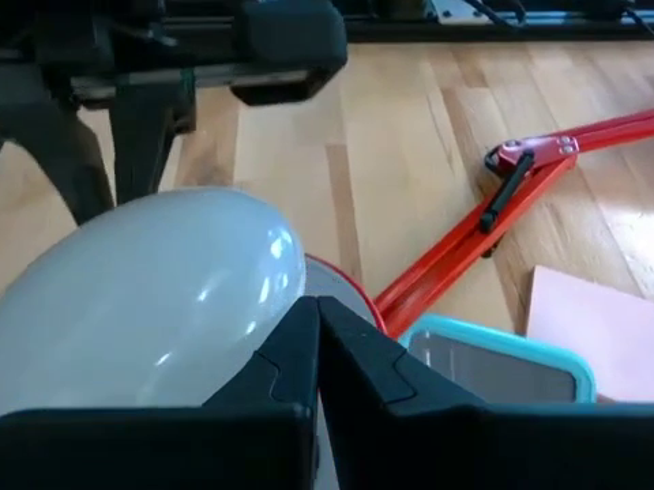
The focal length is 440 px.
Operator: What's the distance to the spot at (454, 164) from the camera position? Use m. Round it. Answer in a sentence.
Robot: The spot at (454, 164) appears at a camera distance of 0.37 meters.
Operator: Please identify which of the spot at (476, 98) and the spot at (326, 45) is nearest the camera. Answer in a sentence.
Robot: From the camera's viewpoint, the closer of the spot at (476, 98) and the spot at (326, 45) is the spot at (326, 45).
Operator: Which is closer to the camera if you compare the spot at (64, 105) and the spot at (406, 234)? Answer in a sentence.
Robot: Between the spot at (64, 105) and the spot at (406, 234), the one closer to the camera is the spot at (64, 105).
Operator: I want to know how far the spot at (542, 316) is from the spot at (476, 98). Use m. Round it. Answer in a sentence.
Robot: Between the spot at (542, 316) and the spot at (476, 98), the distance is 0.22 meters.
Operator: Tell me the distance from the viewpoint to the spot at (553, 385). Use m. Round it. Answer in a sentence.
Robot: Measured from the camera, the spot at (553, 385) is 0.26 meters away.
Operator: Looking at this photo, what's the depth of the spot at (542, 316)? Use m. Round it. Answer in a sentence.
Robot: The camera is separated from the spot at (542, 316) by 0.30 meters.
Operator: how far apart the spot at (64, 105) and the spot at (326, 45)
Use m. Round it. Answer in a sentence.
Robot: Measured in 3D, the distance from the spot at (64, 105) to the spot at (326, 45) is 0.10 meters.
